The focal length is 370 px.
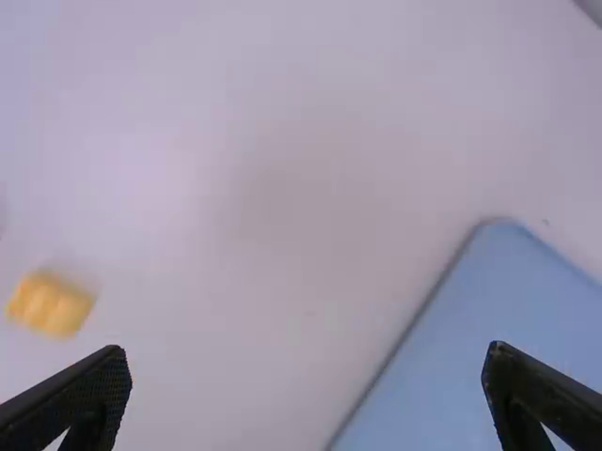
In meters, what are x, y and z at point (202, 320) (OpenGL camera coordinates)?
(-0.082, -0.075, -0.304)

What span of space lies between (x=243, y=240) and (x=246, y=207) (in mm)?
27

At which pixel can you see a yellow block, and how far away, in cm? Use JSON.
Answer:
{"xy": [51, 303], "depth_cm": 26.7}

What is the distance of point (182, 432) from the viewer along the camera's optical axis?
317 millimetres

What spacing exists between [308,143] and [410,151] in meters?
0.09

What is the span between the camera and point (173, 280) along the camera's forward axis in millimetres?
294

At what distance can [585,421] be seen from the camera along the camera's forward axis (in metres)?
0.06

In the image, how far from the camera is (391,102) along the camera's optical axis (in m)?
0.30

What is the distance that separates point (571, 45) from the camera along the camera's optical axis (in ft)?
1.05

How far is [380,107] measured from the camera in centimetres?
30.0

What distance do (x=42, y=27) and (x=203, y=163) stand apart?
0.14 meters

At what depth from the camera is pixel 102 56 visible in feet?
0.85

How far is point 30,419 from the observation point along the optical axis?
0.06m

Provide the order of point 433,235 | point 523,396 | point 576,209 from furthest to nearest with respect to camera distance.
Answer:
1. point 576,209
2. point 433,235
3. point 523,396

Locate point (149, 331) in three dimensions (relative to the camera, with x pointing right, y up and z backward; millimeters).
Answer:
(-124, -82, -298)

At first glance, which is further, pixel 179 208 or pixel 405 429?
pixel 405 429

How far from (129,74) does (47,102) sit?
0.197ft

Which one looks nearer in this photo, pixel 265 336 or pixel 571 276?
pixel 265 336
